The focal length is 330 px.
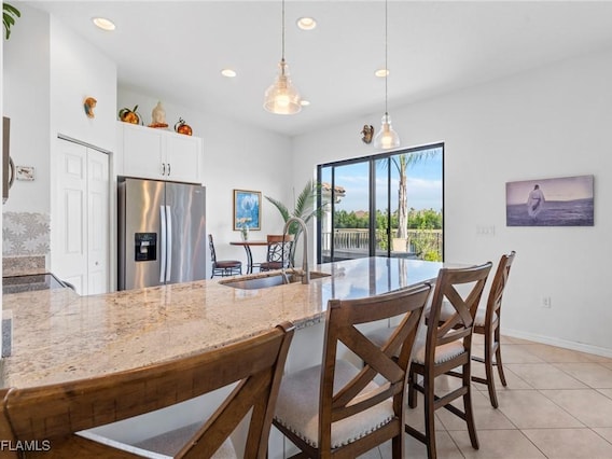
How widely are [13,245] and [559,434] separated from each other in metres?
3.69

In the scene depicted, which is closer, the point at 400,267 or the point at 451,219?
the point at 400,267

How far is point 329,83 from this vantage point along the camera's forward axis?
147 inches

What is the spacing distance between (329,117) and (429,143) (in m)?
1.59

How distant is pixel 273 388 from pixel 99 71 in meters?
3.63

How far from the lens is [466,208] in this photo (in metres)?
3.83

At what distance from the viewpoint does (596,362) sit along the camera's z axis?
9.03 ft

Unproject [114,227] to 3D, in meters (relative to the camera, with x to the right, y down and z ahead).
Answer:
(-1.95, -0.02, 3.44)

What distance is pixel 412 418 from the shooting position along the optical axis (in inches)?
78.2

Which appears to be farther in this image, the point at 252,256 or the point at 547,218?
the point at 252,256

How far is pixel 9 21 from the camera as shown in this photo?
7.04 ft

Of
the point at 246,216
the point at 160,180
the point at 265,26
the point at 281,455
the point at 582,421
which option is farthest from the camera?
the point at 246,216

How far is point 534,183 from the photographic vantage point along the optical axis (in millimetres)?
3268

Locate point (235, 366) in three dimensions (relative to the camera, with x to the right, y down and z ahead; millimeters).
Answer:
(-115, 226, 544)

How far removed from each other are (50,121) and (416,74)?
3374 millimetres

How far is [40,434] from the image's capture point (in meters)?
0.41

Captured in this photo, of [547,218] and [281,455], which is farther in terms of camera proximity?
[547,218]

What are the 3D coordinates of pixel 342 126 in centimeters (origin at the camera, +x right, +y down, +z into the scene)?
(58, -165, 521)

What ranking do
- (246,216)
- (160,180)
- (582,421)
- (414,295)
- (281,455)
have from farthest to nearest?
(246,216)
(160,180)
(582,421)
(281,455)
(414,295)

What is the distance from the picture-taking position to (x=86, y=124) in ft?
9.92

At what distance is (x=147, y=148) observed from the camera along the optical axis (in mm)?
3755

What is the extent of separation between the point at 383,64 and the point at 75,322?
3290 millimetres

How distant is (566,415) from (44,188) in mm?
3993
